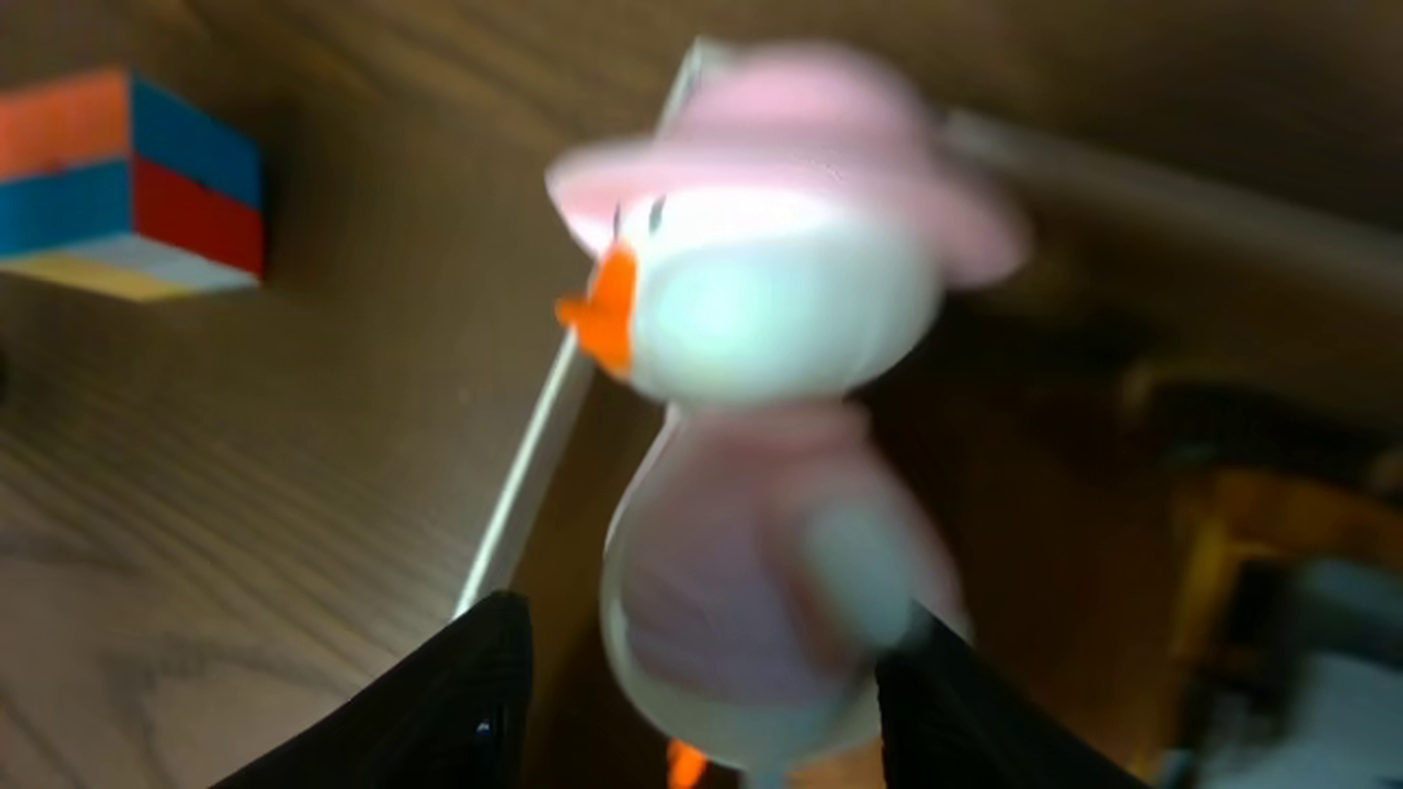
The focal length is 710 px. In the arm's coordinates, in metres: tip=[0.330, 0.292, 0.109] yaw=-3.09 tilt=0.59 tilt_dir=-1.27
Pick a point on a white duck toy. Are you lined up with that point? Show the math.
White duck toy: at (785, 222)
Going straight down, the gripper lands at: (693, 652)
Gap right in the picture ≈ 0.013 m
Gap up in the picture ≈ 0.059 m
Picture right, in the arm's axes = (cos(yaw), sin(yaw)) = (cos(-3.09), sin(-3.09)) = (-0.999, -0.052)
Picture up, in the arm's axes = (-sin(yaw), cos(yaw)) = (0.052, -0.999)
Move = gap right · picture right + gap up · picture up = 0.013 · (-0.999, -0.052) + 0.059 · (0.052, -0.999) = (-0.010, -0.060) m
Target = tip + move = (0.330, 0.292) + (-0.010, -0.060) = (0.320, 0.232) m
Distance to move = √((-0.010)² + (-0.060)²) = 0.061 m
Lined up (within 0.02 m)? 0.061 ≥ 0.02, so no
